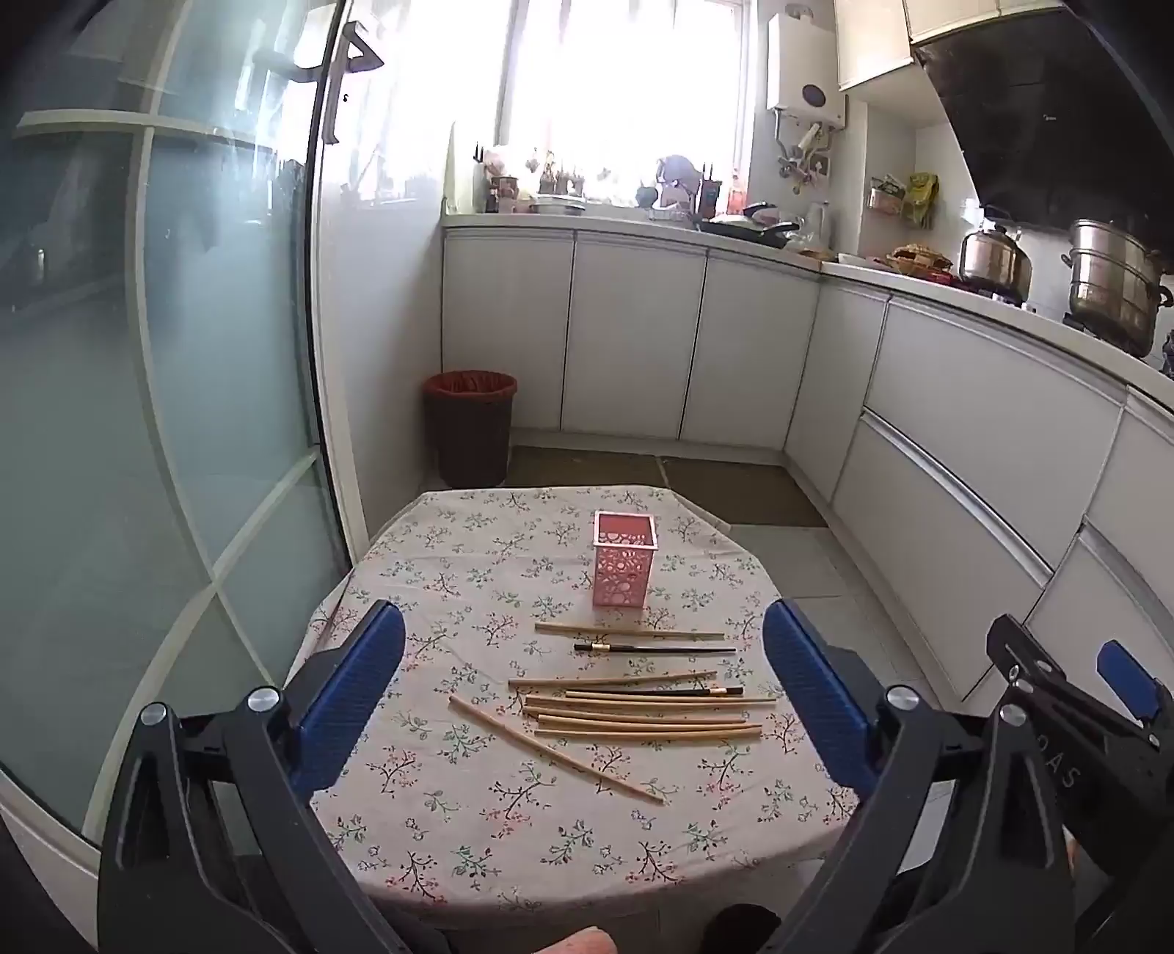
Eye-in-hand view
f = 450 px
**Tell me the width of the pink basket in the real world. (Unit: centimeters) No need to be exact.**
7 cm

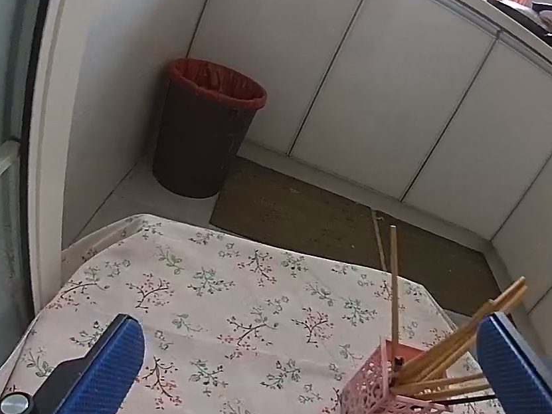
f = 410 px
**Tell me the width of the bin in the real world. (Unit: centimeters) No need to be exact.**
21 cm

